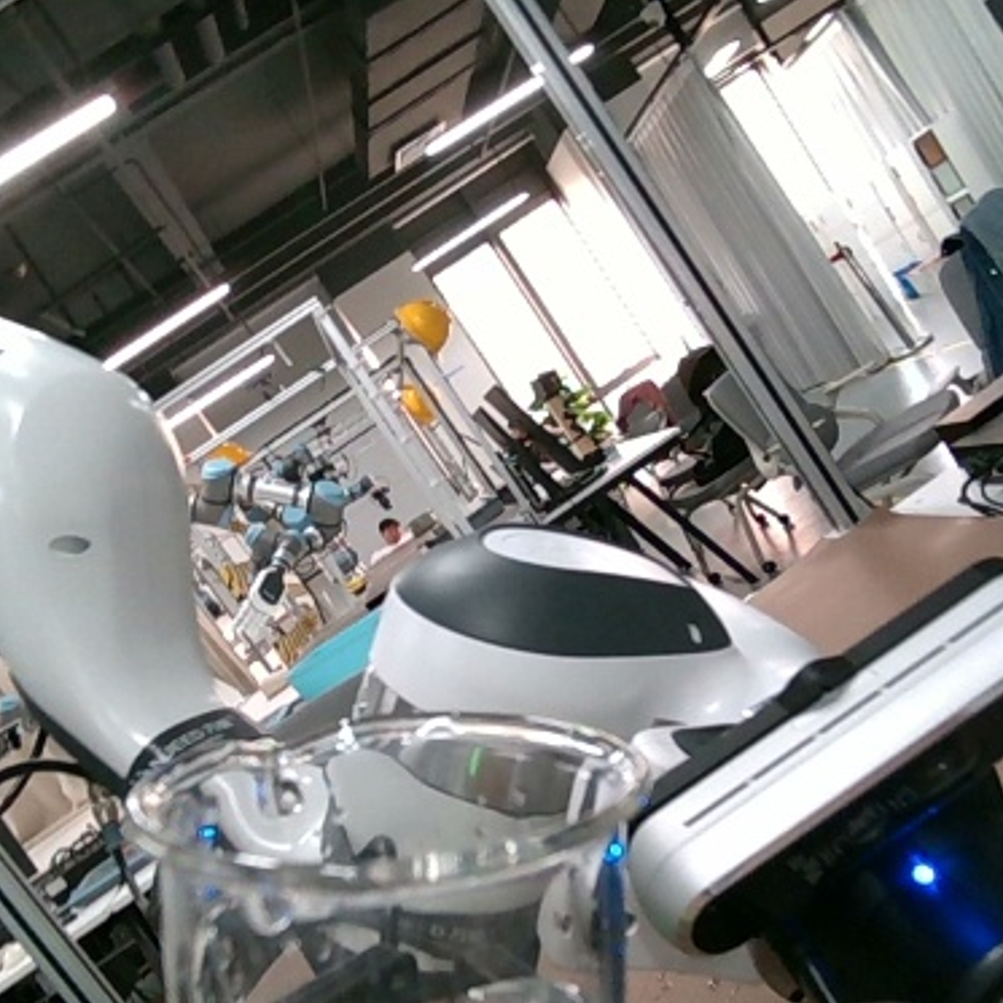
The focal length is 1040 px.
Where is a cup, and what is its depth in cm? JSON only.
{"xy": [396, 923], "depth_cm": 9.1}
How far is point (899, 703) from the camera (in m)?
0.222
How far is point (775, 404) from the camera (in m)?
1.358
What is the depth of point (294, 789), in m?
0.131
